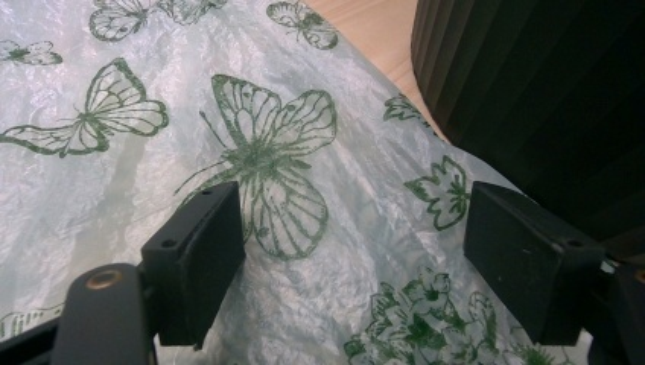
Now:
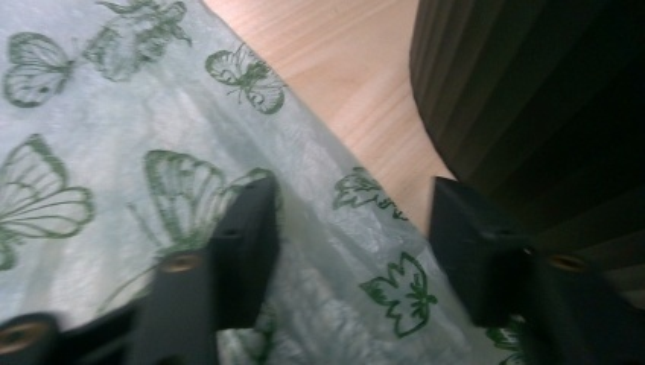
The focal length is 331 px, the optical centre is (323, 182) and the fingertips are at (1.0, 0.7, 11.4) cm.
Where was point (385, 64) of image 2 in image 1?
[389, 44]
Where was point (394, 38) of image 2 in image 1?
[397, 24]
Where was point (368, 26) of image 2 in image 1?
[373, 13]
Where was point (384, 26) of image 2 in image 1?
[387, 14]
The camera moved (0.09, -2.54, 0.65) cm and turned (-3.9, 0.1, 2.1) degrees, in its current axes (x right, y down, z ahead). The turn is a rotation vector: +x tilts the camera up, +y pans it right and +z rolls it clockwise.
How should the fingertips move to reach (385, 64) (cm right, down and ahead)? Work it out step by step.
Match in image 1: (389, 44)
Lens distortion: small
Without the rotation = (389, 44) rotated by (3.9, -0.1, -2.1) degrees = (385, 14)
Parallax in y = 14 - 64 = -50 px
Pixels from centre = 14 - 182 = -168 px
Depth = (focal length · move down - pixels from centre · move ahead) / parallax = (331 · (-2.54) - (-168) · 0.65) / (-50) = (-840.74 - (-109.2)) / (-50) = -731.54 / (-50) = 14.6 cm
Right of the camera = (x - centre x) · depth / focal length = (385 - 323) · 14.6 / 331 = 2.7 cm
Down from the camera = (y - centre y) · depth / focal length = (64 - 182) · 14.6 / 331 = -5.2 cm
Offset = (right, down, depth) - fingertips = (2.7, -5.2, 14.6) - (1.0, 0.7, 11.4) = (1.7, -5.9, 3.2) cm
Is that point where the fingertips would close? no
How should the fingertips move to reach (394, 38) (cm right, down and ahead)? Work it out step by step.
Match in image 1: (397, 24)
Lens distortion: small
Without the rotation = (397, 24) rotated by (3.9, -0.1, -2.1) degrees = (393, -7)
Parallax in y = -7 - 38 = -45 px
Pixels from centre = -7 - 182 = -189 px
Depth = (focal length · move down - pixels from centre · move ahead) / parallax = (331 · (-2.54) - (-189) · 0.65) / (-45) = (-840.74 - (-122.85)) / (-45) = -717.89 / (-45) = 16.0 cm
Right of the camera = (x - centre x) · depth / focal length = (394 - 323) · 16.0 / 331 = 3.4 cm
Down from the camera = (y - centre y) · depth / focal length = (38 - 182) · 16.0 / 331 = -7.0 cm
Offset = (right, down, depth) - fingertips = (3.4, -7.0, 16.0) - (1.0, 0.7, 11.4) = (2.4, -7.7, 4.6) cm
Is that point where the fingertips would close? no
